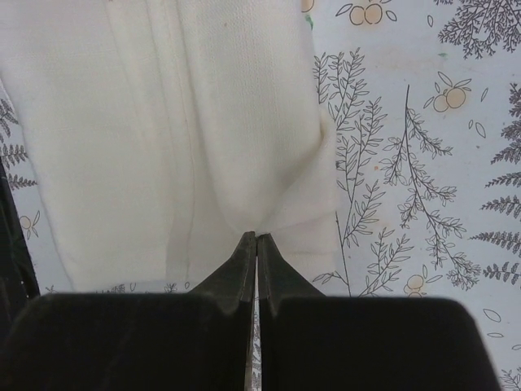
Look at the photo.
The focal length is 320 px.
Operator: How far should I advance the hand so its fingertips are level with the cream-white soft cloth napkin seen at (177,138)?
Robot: 5.8 cm
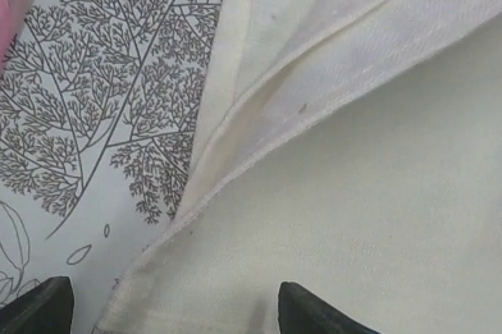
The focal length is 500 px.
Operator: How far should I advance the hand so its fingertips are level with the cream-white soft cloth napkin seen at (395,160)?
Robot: 5.5 cm
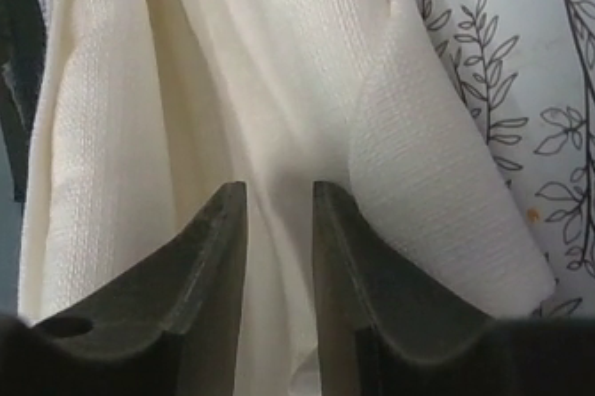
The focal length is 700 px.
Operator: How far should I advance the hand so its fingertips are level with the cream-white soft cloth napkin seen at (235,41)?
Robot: 3.1 cm
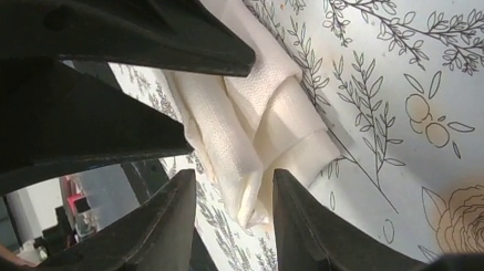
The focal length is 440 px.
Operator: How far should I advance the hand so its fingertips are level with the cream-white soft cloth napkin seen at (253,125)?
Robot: 3.7 cm
